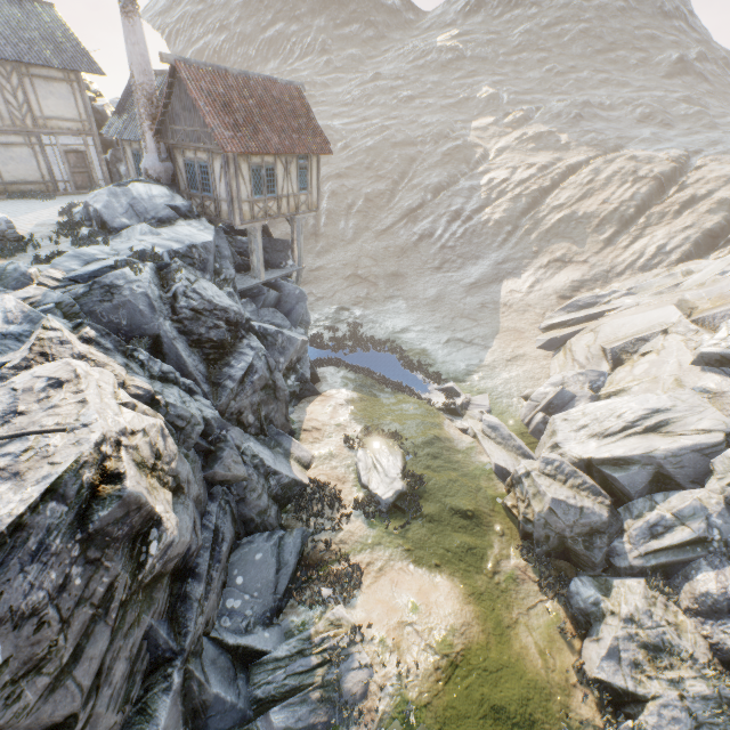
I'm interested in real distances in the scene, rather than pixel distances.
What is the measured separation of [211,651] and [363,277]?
31.4 meters

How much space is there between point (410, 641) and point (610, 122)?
2674 inches

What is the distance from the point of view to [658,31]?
249 feet

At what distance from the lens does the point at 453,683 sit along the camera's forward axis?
8.89 meters

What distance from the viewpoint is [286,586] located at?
10422mm

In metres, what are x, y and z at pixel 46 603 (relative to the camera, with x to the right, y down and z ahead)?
(-3.54, 2.65, 4.05)

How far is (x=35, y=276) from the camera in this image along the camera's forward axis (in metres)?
9.39

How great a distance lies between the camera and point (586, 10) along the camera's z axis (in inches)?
3068

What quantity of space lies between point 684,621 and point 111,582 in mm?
14095

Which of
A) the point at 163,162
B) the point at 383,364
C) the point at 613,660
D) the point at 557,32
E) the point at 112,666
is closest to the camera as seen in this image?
the point at 112,666

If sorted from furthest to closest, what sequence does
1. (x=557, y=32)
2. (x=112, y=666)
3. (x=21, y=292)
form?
1. (x=557, y=32)
2. (x=21, y=292)
3. (x=112, y=666)

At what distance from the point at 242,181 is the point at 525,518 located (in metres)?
18.3

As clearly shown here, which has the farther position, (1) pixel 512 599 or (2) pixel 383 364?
(2) pixel 383 364

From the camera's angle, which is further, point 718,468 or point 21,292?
point 718,468

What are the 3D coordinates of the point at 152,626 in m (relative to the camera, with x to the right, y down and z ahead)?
(-3.57, 4.39, 6.12)

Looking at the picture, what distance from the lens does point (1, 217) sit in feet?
37.9

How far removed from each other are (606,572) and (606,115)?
65230 mm

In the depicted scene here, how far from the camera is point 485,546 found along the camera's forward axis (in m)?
13.2

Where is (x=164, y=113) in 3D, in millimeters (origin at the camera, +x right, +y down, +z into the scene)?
(-8741, -10982, 15938)

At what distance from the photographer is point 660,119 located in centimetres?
5119

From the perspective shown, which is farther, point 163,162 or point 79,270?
point 163,162

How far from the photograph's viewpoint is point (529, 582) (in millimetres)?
12312

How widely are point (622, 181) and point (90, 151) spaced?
4517cm
